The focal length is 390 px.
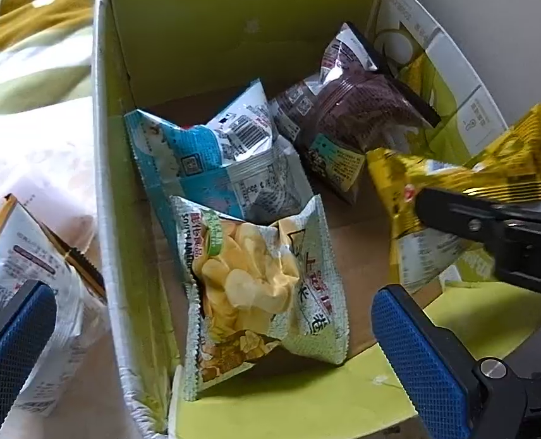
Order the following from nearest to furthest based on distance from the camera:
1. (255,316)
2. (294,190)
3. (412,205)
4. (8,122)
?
(412,205), (255,316), (294,190), (8,122)

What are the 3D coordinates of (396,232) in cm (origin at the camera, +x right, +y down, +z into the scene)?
(6.1, 0.7, 18.2)

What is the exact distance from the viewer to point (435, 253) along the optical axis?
0.572 ft

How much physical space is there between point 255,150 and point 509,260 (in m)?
0.174

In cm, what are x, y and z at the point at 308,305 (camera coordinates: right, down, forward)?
(2.3, 5.1, 22.7)

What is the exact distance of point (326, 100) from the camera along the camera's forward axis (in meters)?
0.277

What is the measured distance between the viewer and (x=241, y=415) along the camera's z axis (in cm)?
17.6

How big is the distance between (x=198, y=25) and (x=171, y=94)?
0.072 m

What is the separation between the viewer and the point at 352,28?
292 mm

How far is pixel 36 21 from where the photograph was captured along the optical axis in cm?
55.6

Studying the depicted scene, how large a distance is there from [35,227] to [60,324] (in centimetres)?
5.4

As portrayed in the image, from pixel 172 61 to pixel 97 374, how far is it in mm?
260

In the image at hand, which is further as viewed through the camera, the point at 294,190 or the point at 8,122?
the point at 8,122

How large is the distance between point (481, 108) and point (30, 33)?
0.705 m

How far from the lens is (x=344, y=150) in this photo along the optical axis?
0.286m

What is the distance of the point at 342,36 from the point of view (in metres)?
0.290

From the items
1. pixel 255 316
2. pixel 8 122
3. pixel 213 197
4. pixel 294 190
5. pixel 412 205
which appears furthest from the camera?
pixel 8 122

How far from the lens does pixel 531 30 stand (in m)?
0.615

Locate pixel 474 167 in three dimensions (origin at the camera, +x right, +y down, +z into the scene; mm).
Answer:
(102, -23, 174)

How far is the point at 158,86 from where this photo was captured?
0.322m

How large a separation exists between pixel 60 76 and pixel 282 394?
0.574m

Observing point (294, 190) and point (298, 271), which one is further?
point (294, 190)

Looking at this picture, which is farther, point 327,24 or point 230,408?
point 327,24
